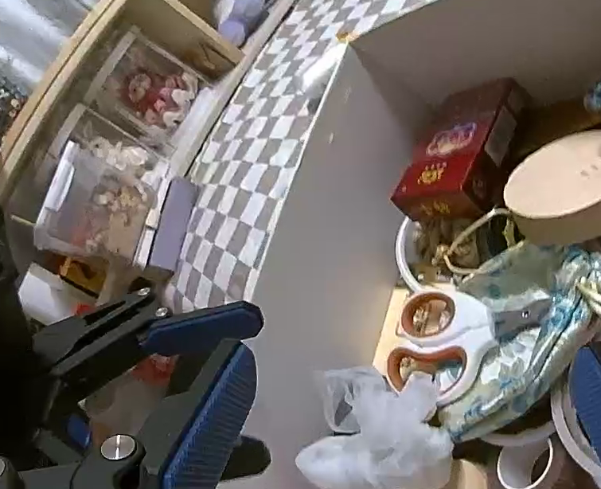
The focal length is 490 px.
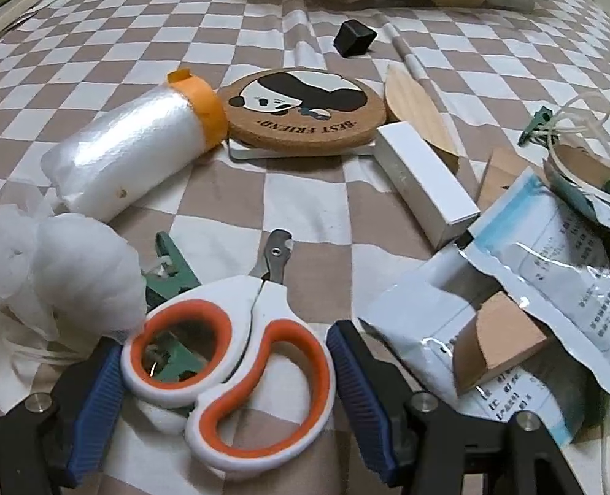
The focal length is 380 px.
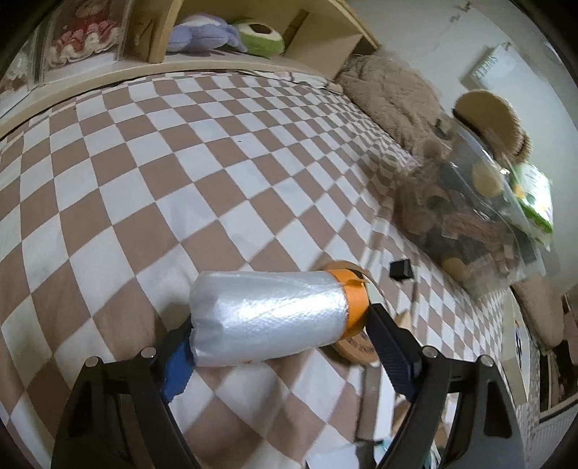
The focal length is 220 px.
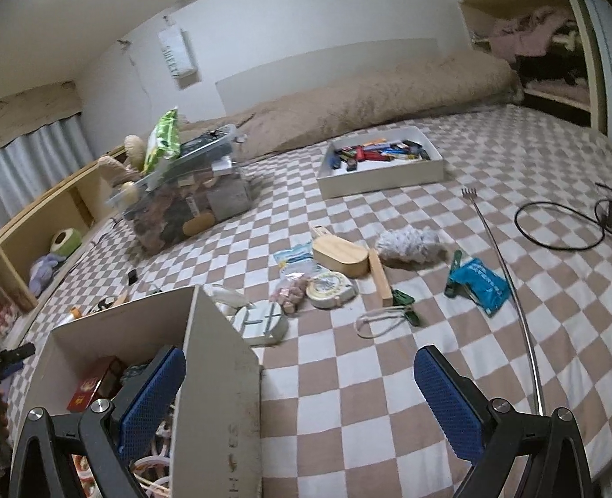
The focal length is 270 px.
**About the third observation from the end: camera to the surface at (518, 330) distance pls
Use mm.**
111 mm

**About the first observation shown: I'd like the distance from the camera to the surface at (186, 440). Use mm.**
86 mm

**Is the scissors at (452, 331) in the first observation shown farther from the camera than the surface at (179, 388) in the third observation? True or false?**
True

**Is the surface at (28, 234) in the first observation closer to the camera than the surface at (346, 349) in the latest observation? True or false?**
False

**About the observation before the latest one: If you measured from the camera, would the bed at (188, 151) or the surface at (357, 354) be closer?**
The surface at (357, 354)

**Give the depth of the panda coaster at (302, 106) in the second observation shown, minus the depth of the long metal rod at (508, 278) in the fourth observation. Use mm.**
-45 mm

